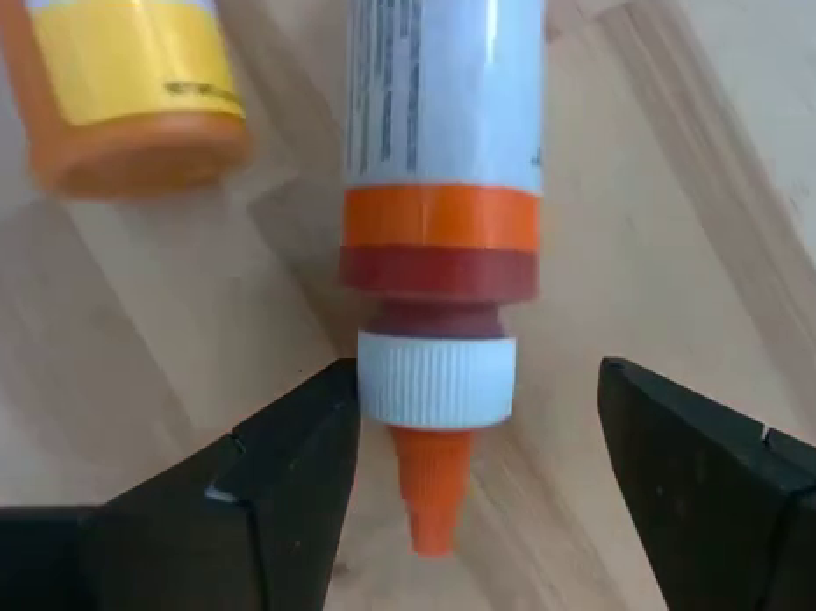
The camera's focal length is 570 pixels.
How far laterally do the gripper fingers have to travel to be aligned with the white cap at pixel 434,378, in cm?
1.2 cm left
